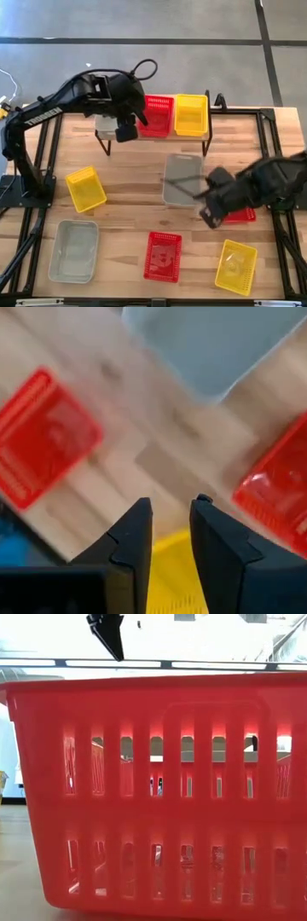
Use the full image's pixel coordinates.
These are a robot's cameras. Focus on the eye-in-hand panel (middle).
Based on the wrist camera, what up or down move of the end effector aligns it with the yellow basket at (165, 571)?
down by 224 millimeters
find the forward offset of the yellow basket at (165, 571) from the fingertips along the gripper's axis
about 211 millimeters
